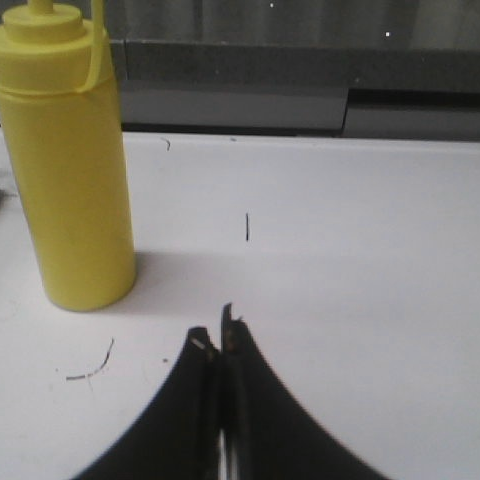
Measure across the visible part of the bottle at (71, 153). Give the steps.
Actual span ~ 6.0 cm
Endpoints: (11, 163), (123, 145)
Apparent span = sqrt((123 - 11)**2 + (163 - 145)**2) = 113 px
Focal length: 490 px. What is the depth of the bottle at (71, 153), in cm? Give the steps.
Distance = focal length * actual span / apparent span = 490 * 6.0 / 113 = 26.0 cm
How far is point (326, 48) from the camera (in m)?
0.469
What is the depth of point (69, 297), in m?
0.315
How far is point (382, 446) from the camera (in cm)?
25.0
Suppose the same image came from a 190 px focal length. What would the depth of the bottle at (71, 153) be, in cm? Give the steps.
Distance = focal length * actual span / apparent span = 190 * 6.0 / 113 = 10.1 cm
